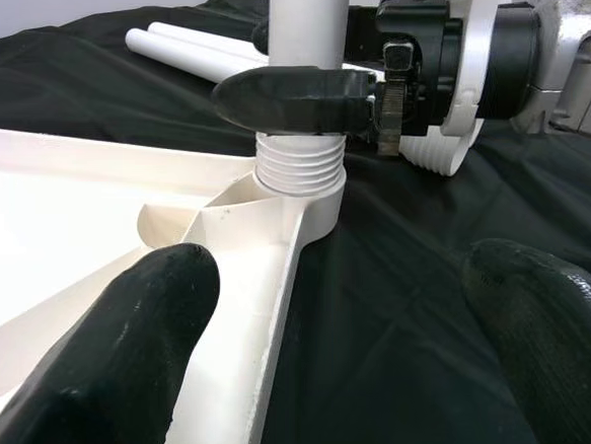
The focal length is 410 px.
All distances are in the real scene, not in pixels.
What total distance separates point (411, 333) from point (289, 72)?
13.7 centimetres

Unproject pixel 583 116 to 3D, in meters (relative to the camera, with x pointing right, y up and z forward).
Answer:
(0.125, 0.046, 0.175)

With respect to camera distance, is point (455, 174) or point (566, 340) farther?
point (455, 174)

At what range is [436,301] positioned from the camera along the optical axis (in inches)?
8.70

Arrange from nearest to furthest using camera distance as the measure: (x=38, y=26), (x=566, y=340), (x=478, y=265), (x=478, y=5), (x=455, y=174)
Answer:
(x=566, y=340), (x=478, y=265), (x=478, y=5), (x=455, y=174), (x=38, y=26)

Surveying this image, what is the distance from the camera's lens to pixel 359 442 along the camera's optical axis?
0.16 m

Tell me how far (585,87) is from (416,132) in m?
0.07

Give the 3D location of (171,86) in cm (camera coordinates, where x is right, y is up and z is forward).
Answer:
(-11.3, 12.3, 37.8)

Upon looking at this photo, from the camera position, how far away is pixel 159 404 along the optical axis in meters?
0.07

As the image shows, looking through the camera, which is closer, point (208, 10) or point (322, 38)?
point (322, 38)

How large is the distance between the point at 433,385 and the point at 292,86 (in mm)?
147

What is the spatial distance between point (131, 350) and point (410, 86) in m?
0.15

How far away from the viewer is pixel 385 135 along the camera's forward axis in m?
0.17

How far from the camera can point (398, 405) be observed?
0.579 feet

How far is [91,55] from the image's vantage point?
41.0cm

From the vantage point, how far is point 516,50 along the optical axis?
16.7cm

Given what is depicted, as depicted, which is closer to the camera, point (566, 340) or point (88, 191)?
point (566, 340)

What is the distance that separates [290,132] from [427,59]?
0.217 ft

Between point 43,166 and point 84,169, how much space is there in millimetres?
27

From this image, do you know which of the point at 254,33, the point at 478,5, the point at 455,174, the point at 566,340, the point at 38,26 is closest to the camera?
the point at 566,340

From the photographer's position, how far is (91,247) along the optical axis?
0.22 meters

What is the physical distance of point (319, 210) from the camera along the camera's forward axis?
0.759ft

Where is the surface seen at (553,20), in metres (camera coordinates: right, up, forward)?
(0.102, 0.079, 0.160)
